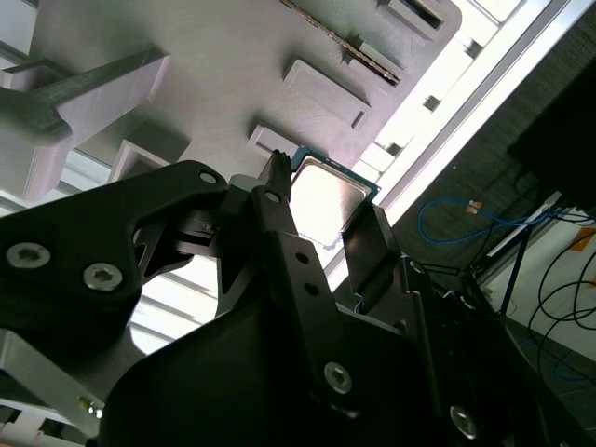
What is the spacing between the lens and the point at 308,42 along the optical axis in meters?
0.23

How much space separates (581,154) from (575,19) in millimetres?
908

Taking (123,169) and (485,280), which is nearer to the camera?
(123,169)

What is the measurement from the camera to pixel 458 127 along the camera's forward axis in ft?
0.86

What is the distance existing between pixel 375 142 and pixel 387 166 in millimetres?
22

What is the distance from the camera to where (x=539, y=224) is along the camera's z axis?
114.3cm

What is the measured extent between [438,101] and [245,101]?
132 mm

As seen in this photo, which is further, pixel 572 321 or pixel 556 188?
pixel 572 321

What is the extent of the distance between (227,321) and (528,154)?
50.12 inches

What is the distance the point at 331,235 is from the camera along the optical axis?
163 mm

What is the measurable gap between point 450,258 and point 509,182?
0.35 m

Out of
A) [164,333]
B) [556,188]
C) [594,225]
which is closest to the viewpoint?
[164,333]

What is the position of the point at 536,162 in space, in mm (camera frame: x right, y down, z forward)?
(702, -170, 1069)

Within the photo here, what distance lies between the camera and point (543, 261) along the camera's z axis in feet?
4.01

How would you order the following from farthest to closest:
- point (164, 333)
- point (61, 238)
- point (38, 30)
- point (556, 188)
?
1. point (556, 188)
2. point (164, 333)
3. point (38, 30)
4. point (61, 238)

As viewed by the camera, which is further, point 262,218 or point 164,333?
point 164,333

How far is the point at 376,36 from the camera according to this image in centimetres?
22.4

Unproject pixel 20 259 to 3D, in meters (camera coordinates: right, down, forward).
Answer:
(-0.048, 0.007, 0.064)

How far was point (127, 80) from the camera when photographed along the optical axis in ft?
0.60

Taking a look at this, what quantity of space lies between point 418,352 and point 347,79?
7.65 inches

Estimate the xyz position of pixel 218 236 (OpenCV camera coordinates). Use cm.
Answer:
(-2.4, 0.5, 11.4)

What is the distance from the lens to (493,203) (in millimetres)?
1269

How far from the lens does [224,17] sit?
21.8 centimetres
